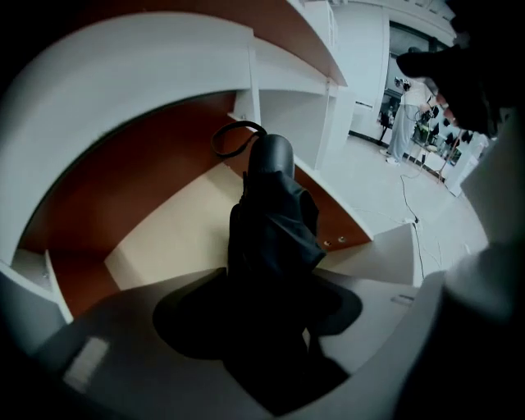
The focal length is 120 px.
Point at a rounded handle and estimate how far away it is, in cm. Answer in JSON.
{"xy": [270, 156], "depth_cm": 9.8}
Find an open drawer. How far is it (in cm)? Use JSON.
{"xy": [172, 230], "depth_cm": 15.7}
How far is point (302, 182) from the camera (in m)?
0.15
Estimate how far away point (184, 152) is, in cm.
14.6
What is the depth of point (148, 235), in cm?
14.1
